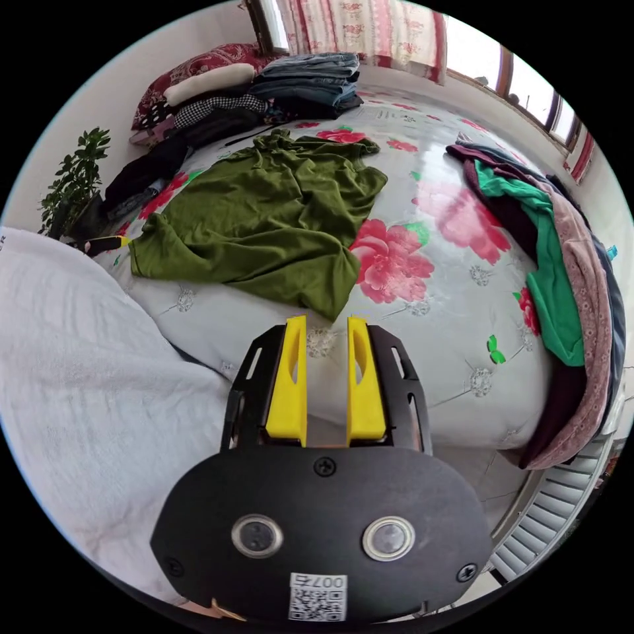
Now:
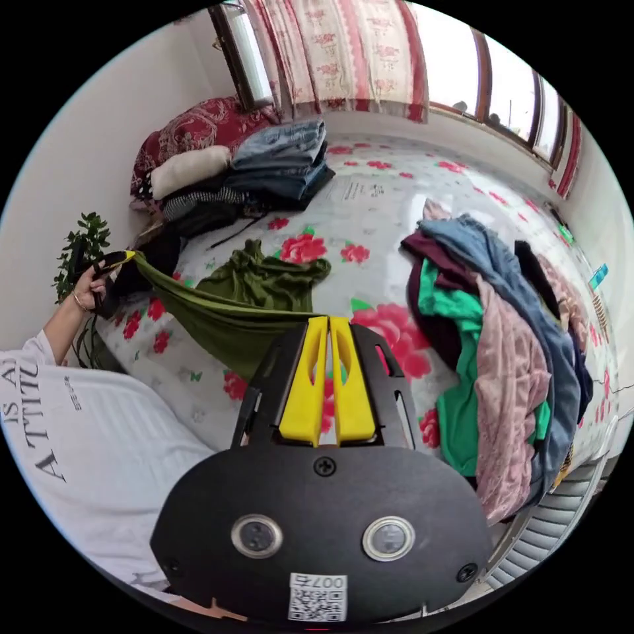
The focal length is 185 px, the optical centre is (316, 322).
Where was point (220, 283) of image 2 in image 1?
[240, 162]
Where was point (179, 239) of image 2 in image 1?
[187, 147]
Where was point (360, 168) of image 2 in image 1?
[386, 105]
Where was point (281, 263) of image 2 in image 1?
[319, 140]
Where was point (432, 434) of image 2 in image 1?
[532, 317]
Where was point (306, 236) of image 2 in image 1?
[344, 130]
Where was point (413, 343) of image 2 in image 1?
[487, 219]
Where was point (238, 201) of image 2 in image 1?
[260, 109]
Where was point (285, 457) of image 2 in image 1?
on the gripper
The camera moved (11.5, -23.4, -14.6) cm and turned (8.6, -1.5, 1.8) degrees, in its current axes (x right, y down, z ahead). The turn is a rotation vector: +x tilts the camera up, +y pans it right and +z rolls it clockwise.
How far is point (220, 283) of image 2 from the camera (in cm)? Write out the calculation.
Match in image 1: (240, 162)
Lens distortion: too large to triangulate
Depth by eye: about 57.4 cm
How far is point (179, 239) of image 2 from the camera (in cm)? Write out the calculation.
Match in image 1: (187, 147)
Lens distortion: too large to triangulate
Depth by eye: about 69.3 cm
